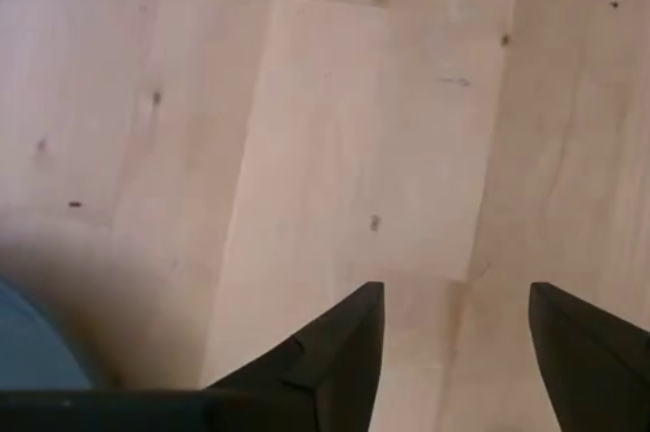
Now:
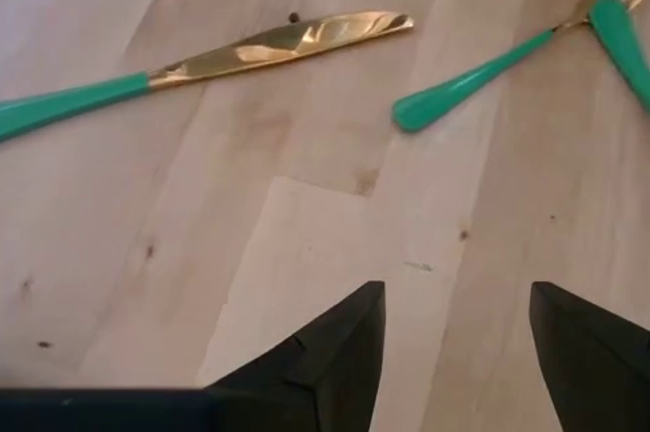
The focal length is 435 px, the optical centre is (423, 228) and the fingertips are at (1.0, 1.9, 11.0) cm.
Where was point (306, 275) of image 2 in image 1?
[327, 106]
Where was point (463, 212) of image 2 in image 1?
[503, 12]
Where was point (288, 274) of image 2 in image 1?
[308, 107]
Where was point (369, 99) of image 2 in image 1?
out of view
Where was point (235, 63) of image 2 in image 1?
out of view
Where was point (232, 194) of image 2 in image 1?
[232, 22]
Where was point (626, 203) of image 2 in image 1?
out of view
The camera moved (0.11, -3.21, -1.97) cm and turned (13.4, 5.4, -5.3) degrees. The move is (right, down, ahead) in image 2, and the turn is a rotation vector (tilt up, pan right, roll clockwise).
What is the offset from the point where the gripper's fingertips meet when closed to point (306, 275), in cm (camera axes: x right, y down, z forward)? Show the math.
Match in image 1: (327, 106)
Lens distortion: small
Corrected for the turn = (327, 106) rotated by (-13.4, -5.4, 5.3) degrees = (295, 199)
Parallax in y = 199 - 275 = -76 px
Pixels from centre = 199 - 228 = -29 px
Depth = (focal length * move down - pixels from centre * move ahead) / parallax = (435 * (-3.21) - (-29) * (-1.97)) / (-76) = (-1396.35 - 57.13) / (-76) = -1453.48 / (-76) = 19.1 cm
Right of the camera = (x - centre x) * depth / focal length = (306 - 423) * 19.1 / 435 = -5.1 cm
Down from the camera = (y - centre y) * depth / focal length = (275 - 228) * 19.1 / 435 = 2.1 cm
From the fingertips = (right, down, depth) - fingertips = (-5.1, 2.1, 19.1) - (1.0, 1.9, 11.0) = (-6.1, 0.2, 8.1) cm
Between the fingers? no
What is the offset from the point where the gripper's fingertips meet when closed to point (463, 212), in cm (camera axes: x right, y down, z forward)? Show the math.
Match in image 1: (503, 12)
Lens distortion: small
Corrected for the turn = (503, 12) rotated by (-13.4, -5.4, 5.3) degrees = (470, 135)
Parallax in y = 135 - 212 = -77 px
Pixels from centre = 135 - 228 = -93 px
Depth = (focal length * move down - pixels from centre * move ahead) / parallax = (435 * (-3.21) - (-93) * (-1.97)) / (-77) = (-1396.35 - 183.21) / (-77) = -1579.56 / (-77) = 20.5 cm
Right of the camera = (x - centre x) * depth / focal length = (463 - 423) * 20.5 / 435 = 1.9 cm
Down from the camera = (y - centre y) * depth / focal length = (212 - 228) * 20.5 / 435 = -0.8 cm
From the fingertips = (right, down, depth) - fingertips = (1.9, -0.8, 20.5) - (1.0, 1.9, 11.0) = (0.9, -2.7, 9.5) cm
Between the fingers? no
